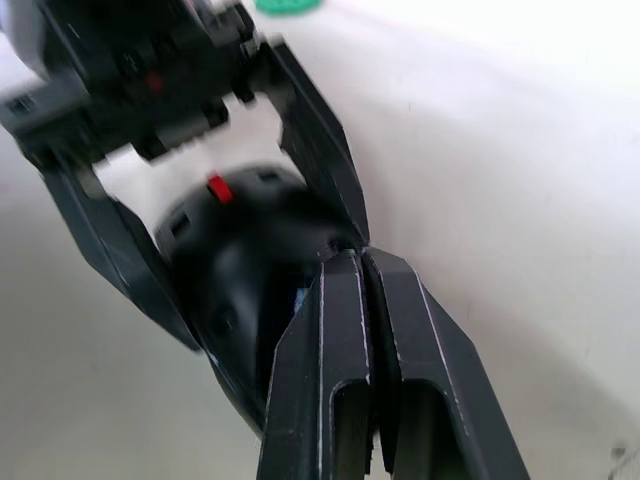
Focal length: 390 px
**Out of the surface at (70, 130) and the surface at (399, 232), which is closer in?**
the surface at (70, 130)

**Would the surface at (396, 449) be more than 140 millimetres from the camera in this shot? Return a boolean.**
false

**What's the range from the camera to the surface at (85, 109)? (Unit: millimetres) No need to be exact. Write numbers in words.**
one hundred seven millimetres

